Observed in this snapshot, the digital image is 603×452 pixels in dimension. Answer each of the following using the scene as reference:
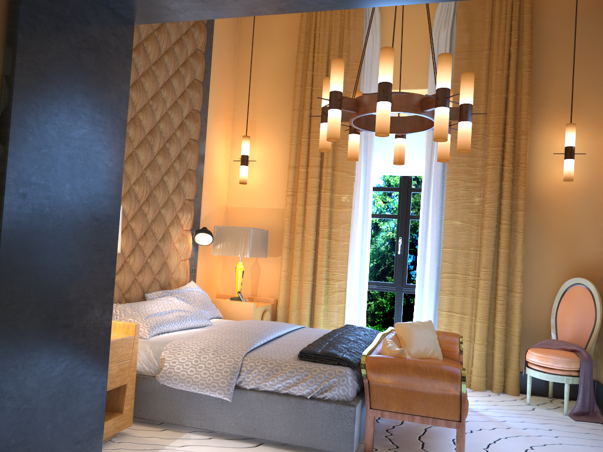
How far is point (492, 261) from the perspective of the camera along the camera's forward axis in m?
4.98

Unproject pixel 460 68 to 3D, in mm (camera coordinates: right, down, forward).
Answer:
(1587, -1685, 5221)

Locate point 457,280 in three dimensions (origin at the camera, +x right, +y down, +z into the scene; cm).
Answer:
(154, 43, 515)

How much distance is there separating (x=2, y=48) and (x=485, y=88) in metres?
4.54

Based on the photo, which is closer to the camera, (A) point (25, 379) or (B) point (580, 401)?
(A) point (25, 379)

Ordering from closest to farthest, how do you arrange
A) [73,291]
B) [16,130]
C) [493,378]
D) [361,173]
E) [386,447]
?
1. [16,130]
2. [73,291]
3. [386,447]
4. [493,378]
5. [361,173]

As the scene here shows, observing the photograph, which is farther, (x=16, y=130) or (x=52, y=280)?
(x=52, y=280)

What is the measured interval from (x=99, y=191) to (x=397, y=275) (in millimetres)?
4123

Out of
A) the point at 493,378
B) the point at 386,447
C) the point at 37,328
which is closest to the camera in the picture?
the point at 37,328

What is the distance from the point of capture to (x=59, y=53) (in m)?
1.79

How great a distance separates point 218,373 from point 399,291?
115 inches

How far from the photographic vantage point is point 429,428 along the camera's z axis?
3741 millimetres

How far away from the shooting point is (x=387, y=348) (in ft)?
10.8

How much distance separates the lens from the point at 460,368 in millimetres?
3041

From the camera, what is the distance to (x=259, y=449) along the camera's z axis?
3144 mm

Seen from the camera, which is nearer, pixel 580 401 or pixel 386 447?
pixel 386 447

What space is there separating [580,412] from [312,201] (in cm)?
309

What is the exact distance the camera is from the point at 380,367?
3.12 metres

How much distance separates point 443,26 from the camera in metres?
5.34

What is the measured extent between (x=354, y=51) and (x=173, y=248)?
279cm

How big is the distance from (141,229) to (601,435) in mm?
3864

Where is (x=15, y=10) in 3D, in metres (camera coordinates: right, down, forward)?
(-0.89, -0.70, 1.62)

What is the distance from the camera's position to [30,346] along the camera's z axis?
173 cm
